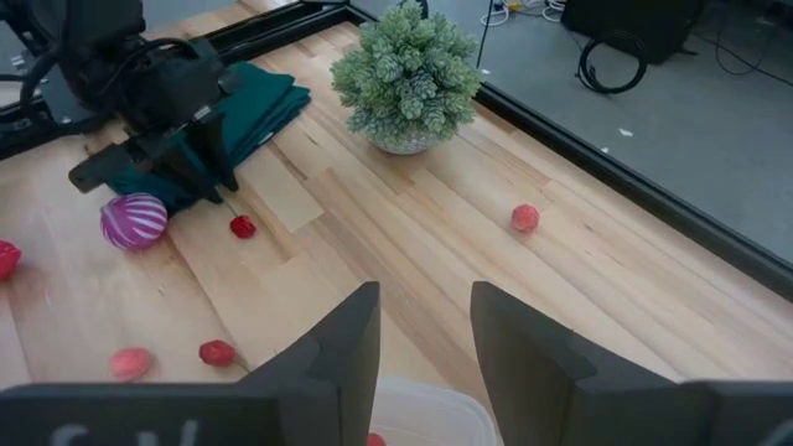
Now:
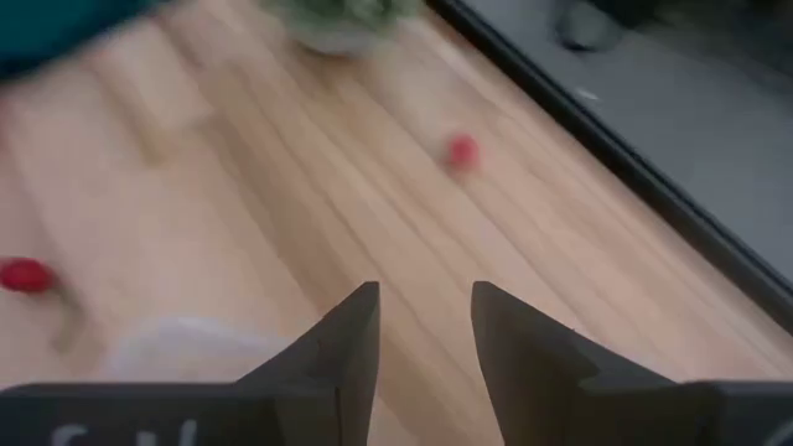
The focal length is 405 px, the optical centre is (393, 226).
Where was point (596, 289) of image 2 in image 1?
[663, 322]
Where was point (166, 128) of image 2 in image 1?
[291, 229]
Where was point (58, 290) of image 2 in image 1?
[239, 362]
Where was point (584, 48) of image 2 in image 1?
[612, 91]
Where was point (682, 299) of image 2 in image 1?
[747, 323]
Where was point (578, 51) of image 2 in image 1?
[606, 93]
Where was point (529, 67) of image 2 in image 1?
[568, 139]
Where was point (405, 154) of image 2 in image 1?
[477, 226]
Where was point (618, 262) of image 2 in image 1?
[679, 296]
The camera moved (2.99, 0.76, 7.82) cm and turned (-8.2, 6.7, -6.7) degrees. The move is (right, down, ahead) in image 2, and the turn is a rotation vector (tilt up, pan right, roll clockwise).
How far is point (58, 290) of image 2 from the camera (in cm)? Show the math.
Match in image 1: (239, 362)
Lens distortion: small
Without the rotation = (239, 362) rotated by (8.2, -6.7, 6.7) degrees = (176, 284)
Parallax in x = 176 − 58 = 118 px
Pixels from centre = 176 − 393 = -217 px
Depth = (focal length × move right − pixels from centre × move ahead) ÷ parallax = (405 × 2.99 − (-217) × 7.82) ÷ 118 = (1210.95 − (-1696.94)) ÷ 118 = 2907.89 ÷ 118 = 24.6 cm
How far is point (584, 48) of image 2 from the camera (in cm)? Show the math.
Match in image 1: (612, 91)
Lens distortion: small
Without the rotation = (612, 91) rotated by (8.2, -6.7, 6.7) degrees = (581, 57)
Parallax in y = 57 − 48 = 9 px, too small to triangulate
Depth ≈ 187.3 cm
